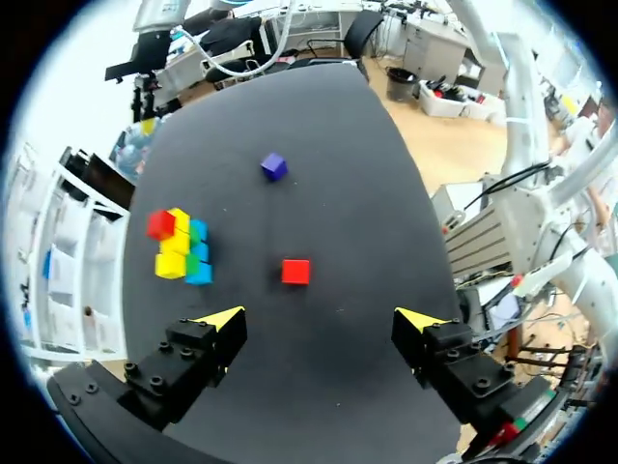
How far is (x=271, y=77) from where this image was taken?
0.473 meters

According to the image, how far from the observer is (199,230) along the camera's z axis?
0.976 ft

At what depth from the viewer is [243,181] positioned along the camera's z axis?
34.5 centimetres

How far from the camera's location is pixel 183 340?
0.062m

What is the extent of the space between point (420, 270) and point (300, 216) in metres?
0.199

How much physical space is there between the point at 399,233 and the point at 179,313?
15.35 inches

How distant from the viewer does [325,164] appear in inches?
13.37

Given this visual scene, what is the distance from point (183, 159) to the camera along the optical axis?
0.392 meters

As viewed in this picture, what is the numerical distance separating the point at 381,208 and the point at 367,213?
25mm

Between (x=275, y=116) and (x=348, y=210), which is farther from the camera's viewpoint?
(x=275, y=116)

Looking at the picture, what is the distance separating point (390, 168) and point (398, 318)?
290 millimetres

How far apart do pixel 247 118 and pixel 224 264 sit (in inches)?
13.66

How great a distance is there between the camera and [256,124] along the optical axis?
1.302ft

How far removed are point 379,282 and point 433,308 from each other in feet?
0.308

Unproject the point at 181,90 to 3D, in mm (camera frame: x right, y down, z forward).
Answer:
(-1906, -2029, 1781)

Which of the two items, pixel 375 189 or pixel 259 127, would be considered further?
pixel 259 127

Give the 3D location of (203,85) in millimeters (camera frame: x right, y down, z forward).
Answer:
(-1494, -1960, 1778)

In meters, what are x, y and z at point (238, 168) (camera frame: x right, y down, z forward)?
(-0.153, -0.131, 0.357)

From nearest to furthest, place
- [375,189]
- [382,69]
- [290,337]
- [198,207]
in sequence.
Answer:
[290,337], [375,189], [198,207], [382,69]

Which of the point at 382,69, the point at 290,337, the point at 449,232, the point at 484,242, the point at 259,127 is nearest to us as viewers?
the point at 290,337

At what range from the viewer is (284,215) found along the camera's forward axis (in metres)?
0.315

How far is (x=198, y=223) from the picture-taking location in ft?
0.986
